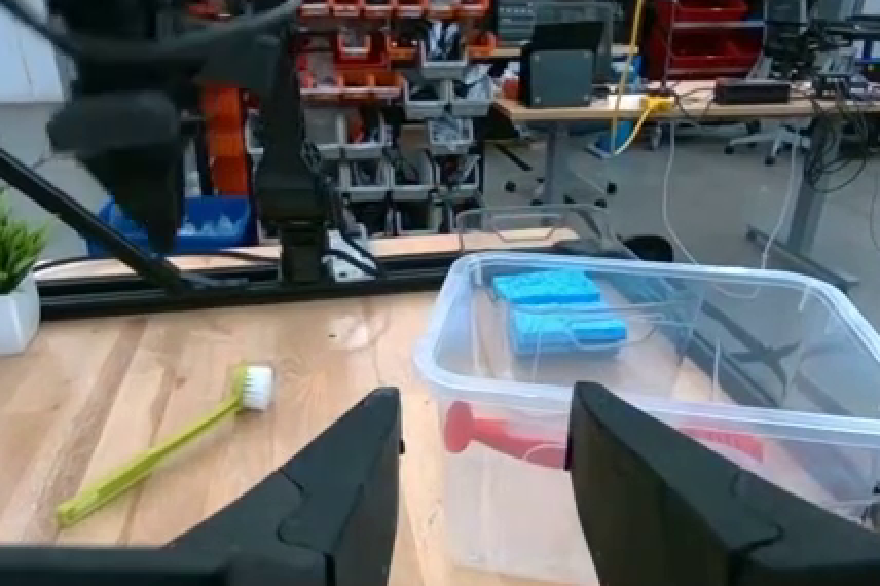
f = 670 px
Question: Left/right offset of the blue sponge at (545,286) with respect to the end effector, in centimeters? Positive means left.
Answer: -8.6

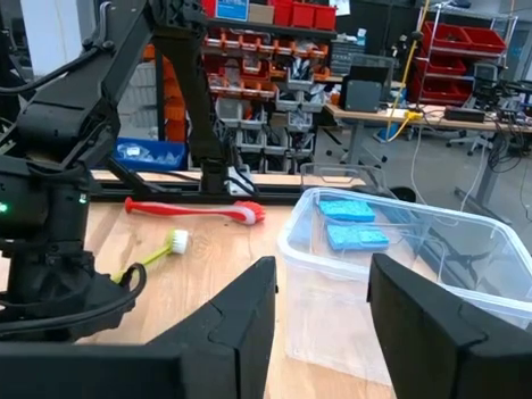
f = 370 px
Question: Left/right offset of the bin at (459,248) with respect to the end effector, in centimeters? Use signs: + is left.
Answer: -21.8

